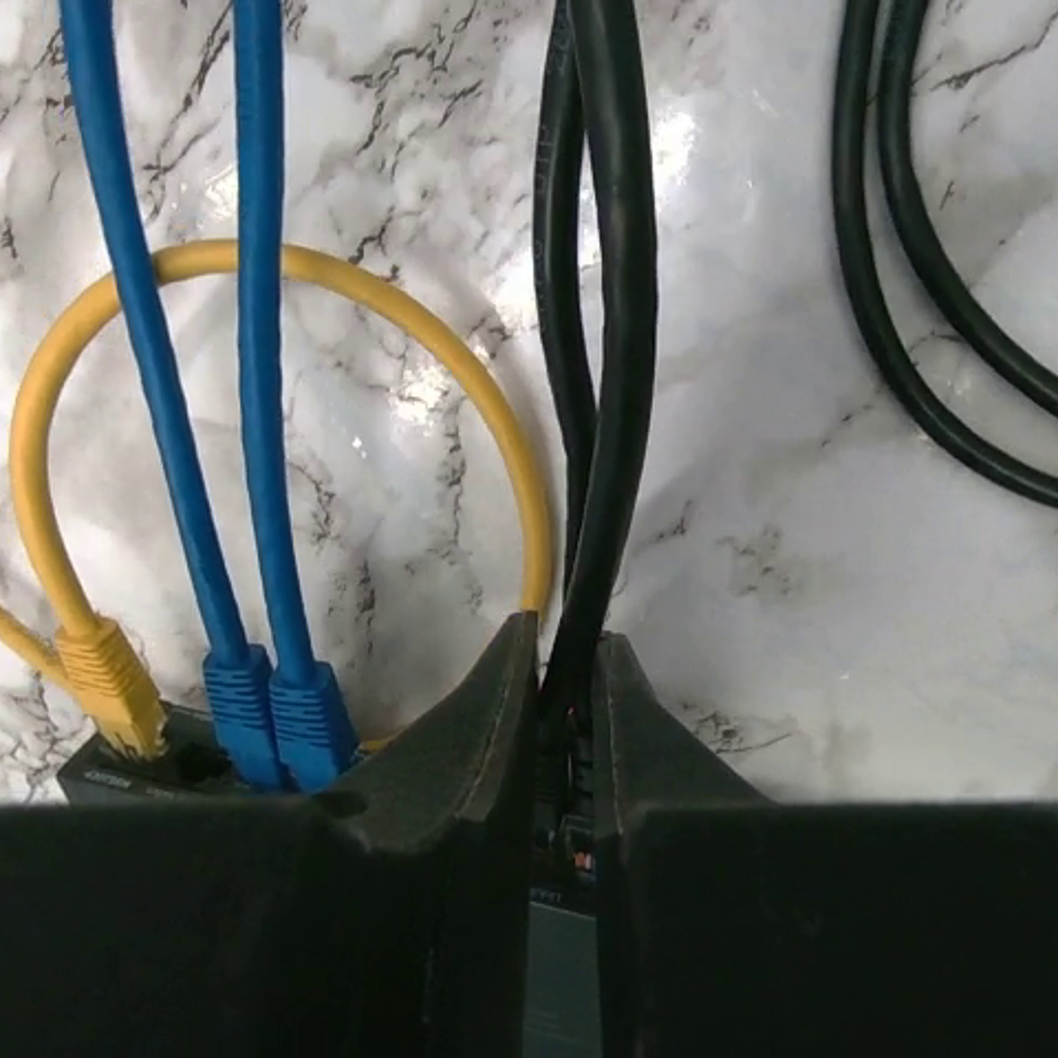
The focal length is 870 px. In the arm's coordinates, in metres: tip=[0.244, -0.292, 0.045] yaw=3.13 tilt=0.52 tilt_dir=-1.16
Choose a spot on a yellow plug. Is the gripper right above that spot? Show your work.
Yellow plug: at (109, 677)
Where the gripper would land: (618, 576)
Error right in the picture ≈ -0.095 m
Error up in the picture ≈ -0.016 m
Picture right, in the arm's axes = (cos(yaw), sin(yaw)) = (cos(3.13), sin(3.13)) = (-1.000, 0.012)
Picture up, in the arm's axes = (-sin(yaw), cos(yaw)) = (-0.012, -1.000)
Move = error right × picture right + error up × picture up = -0.095 × (-1.000, 0.012) + (-0.016) × (-0.012, -1.000) = (0.095, 0.015) m
Target = tip + move = (0.244, -0.292) + (0.095, 0.015) = (0.339, -0.277) m
Length of the move = √(0.095² + 0.015²) = 0.096 m
Lined up (within 0.02 m)? 0.096 ≥ 0.02, so no
